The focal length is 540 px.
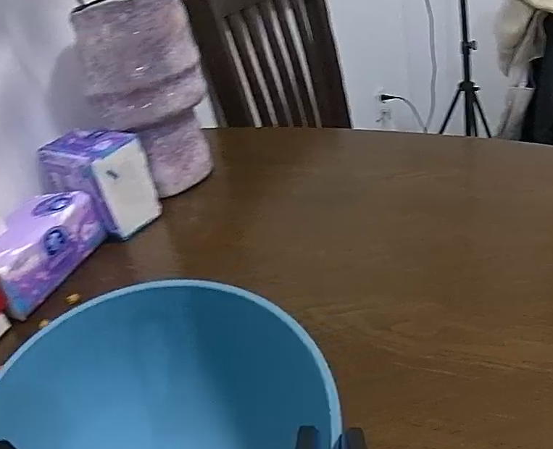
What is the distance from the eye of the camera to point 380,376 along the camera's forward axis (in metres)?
0.341

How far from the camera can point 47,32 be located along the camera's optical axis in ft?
1.961

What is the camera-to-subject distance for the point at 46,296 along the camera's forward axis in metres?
0.503

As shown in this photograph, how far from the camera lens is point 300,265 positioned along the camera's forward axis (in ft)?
1.537

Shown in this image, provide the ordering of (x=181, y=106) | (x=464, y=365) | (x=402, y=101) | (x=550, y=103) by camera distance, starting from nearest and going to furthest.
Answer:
(x=464, y=365) < (x=181, y=106) < (x=550, y=103) < (x=402, y=101)

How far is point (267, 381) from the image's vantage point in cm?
20.1

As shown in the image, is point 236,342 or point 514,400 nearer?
point 236,342

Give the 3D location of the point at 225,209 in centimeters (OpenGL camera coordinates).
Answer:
(-5.6, 1.7, -58.4)

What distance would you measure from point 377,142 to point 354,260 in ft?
0.822

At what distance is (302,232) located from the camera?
0.516 metres

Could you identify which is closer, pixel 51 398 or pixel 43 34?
pixel 51 398

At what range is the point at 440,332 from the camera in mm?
366

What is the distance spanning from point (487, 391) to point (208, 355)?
0.194 metres

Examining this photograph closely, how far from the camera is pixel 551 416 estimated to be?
11.07 inches

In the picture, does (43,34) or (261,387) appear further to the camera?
(43,34)

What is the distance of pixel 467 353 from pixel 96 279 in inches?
14.15

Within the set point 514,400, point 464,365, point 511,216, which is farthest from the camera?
point 511,216

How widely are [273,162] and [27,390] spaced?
50.2 cm

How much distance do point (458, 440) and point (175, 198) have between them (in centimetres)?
44.6

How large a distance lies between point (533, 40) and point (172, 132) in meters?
0.932

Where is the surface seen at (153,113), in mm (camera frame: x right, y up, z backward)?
(-135, 124, -574)

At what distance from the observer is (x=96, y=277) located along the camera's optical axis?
0.523 m

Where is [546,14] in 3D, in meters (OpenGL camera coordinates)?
(0.594, 0.507, -1.057)
